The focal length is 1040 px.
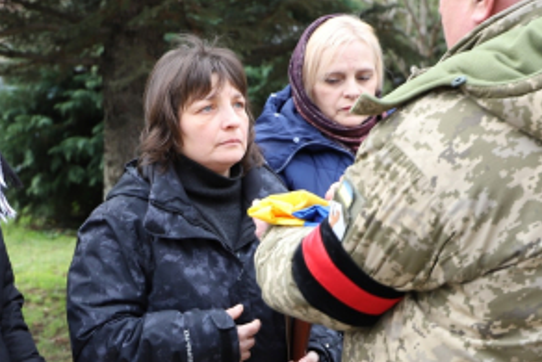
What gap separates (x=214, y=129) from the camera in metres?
2.79

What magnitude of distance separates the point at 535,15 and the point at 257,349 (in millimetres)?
1173

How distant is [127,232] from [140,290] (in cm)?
15

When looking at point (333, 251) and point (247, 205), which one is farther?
point (247, 205)

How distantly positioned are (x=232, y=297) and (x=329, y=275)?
763 mm

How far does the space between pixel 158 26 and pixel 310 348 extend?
3.60 m

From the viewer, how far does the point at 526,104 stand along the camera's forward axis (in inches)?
72.4

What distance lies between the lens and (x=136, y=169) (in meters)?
2.80

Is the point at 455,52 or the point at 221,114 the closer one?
the point at 455,52

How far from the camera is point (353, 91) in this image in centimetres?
329

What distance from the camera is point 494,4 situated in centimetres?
210

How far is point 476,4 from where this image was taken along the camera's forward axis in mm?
2112

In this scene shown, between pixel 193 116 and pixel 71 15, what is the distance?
13.0ft

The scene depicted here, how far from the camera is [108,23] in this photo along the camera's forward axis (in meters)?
6.28

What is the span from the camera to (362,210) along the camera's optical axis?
1941mm

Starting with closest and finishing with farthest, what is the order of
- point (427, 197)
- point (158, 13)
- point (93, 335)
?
point (427, 197) → point (93, 335) → point (158, 13)

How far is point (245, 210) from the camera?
2.87 metres

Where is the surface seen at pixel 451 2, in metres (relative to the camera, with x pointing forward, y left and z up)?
(2.14, -0.36, 0.35)

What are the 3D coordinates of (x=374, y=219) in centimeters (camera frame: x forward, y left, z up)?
(192, -19, -7)

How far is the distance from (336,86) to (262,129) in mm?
270

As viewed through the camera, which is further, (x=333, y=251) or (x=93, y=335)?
(x=93, y=335)

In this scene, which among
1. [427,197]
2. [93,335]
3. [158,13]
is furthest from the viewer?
[158,13]

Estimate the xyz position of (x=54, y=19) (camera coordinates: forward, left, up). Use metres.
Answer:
(6.49, 1.35, 1.01)
